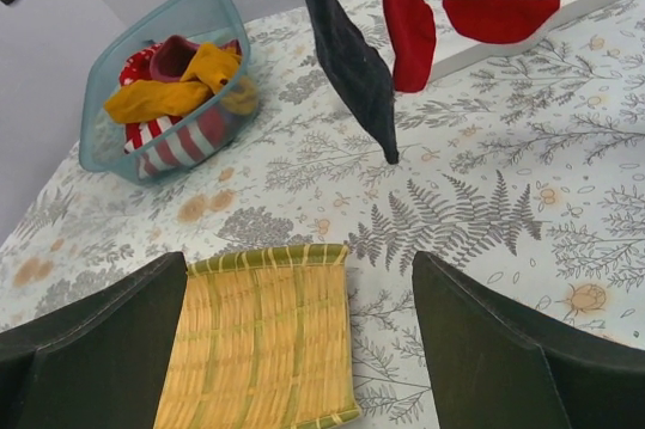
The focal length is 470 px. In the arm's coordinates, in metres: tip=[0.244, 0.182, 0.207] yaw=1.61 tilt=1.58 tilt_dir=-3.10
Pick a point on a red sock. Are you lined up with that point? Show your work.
Red sock: pixel (409, 14)
Spot straight below the gripper: (452, 422)
Gap right in the picture: about 0.052 m, after correcting for the viewing angle (in raw pixels, the point is left of the landing spot)
Gap up in the picture: about 0.147 m
Picture right, in the arm's axes = (cos(yaw), sin(yaw)) = (cos(1.61), sin(1.61)) = (-0.039, 0.999)
Picture up, in the arm's axes = (-sin(yaw), cos(yaw)) = (-0.999, -0.039)
Move = gap right * picture right + gap up * picture up = 0.052 * (-0.039, 0.999) + 0.147 * (-0.999, -0.039) = (-0.149, 0.046) m
Target = tip + move = (0.244, 0.182) + (-0.149, 0.046) = (0.095, 0.228) m
Distance to move = sqrt((-0.149)^2 + 0.046^2) = 0.156 m
Lined up (within 0.02 m)? 0.156 >= 0.02, so no
